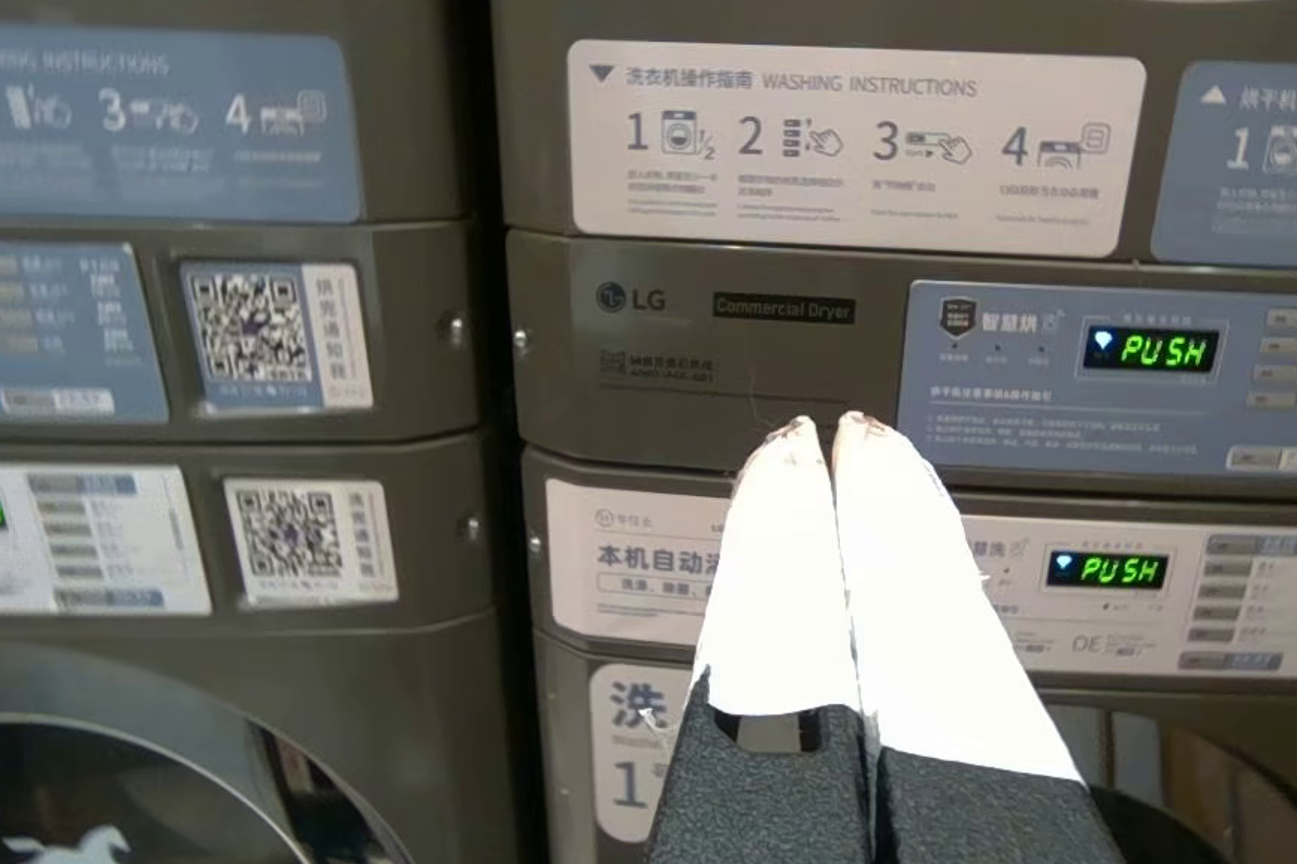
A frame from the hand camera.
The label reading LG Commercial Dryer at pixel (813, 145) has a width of 3.7 inches.
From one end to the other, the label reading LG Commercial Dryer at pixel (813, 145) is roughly 11.1 inches.
